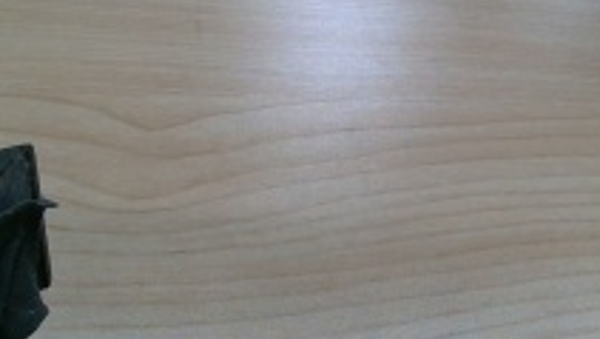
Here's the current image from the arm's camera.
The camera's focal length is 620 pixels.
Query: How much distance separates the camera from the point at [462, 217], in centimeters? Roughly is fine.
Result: 17 cm
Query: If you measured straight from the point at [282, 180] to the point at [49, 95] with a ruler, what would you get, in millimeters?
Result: 73 mm
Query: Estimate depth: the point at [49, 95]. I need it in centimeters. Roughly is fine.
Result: 18 cm
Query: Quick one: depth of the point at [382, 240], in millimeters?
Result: 159 mm
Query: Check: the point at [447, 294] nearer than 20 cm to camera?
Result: yes
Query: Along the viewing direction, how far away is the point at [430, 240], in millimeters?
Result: 161 mm
